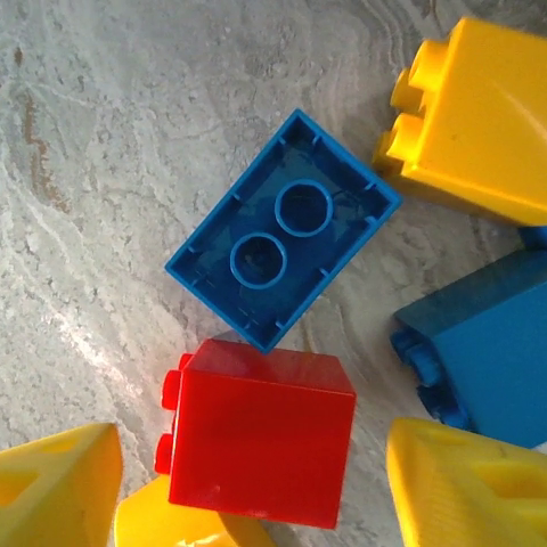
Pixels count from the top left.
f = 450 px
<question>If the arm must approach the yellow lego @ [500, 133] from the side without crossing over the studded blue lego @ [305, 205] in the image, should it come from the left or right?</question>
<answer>Right.</answer>
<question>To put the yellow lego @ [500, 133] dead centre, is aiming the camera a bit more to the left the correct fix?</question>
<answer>No.</answer>
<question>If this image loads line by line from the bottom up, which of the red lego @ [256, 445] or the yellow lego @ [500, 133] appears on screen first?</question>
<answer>The red lego.</answer>
